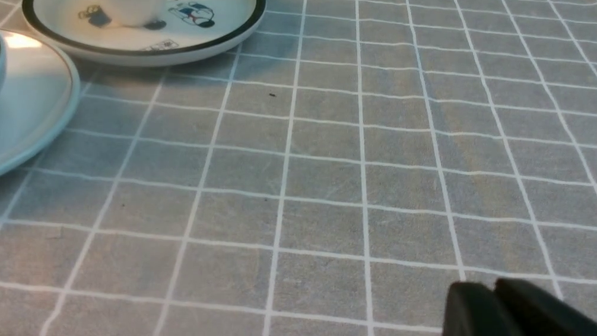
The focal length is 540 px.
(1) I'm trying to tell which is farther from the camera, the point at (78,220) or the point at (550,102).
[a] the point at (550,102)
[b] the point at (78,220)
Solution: [a] the point at (550,102)
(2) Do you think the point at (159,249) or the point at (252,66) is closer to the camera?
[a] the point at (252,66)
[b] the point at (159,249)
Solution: [b] the point at (159,249)
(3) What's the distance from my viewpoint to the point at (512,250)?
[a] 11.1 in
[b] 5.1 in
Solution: [a] 11.1 in
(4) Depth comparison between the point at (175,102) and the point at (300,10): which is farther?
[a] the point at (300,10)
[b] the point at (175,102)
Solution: [a] the point at (300,10)
